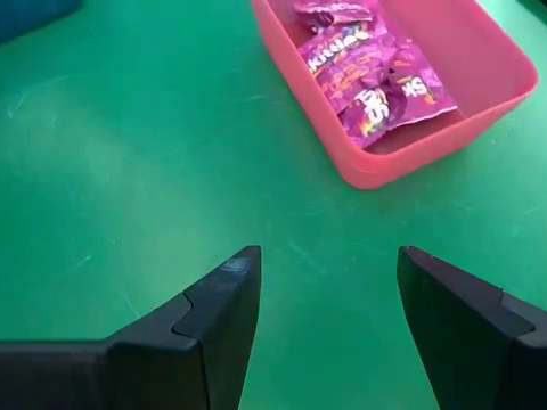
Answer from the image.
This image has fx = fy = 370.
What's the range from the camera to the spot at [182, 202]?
0.263 m
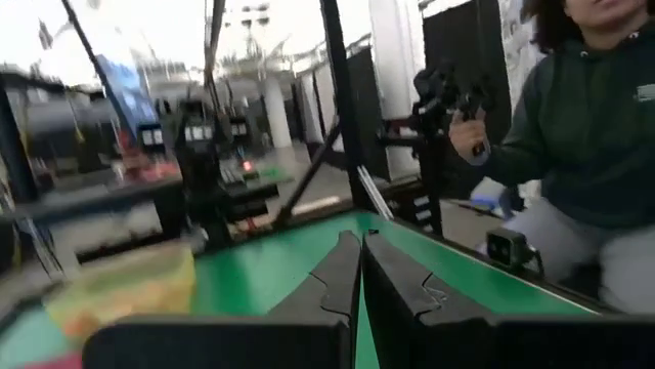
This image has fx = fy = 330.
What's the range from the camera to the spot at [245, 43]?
3.511 m
